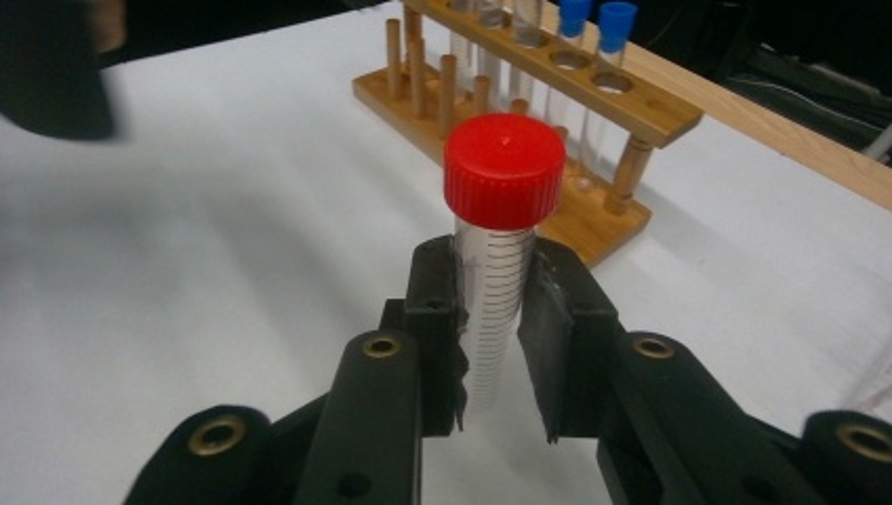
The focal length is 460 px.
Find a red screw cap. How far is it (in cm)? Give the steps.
Location: (505, 154)
Opposite edges: (444, 171), (560, 171)
Span in the image = 560 - 444 = 116 px
Real span ≈ 1.7 cm
Distance from the camera = focal length × real span / span in the image = 460 × 1.7 / 116 = 6.7 cm
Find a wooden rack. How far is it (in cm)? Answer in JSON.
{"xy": [602, 200], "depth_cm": 28.5}
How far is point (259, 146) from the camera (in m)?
0.333
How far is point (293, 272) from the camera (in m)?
0.259
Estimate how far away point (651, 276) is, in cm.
26.8
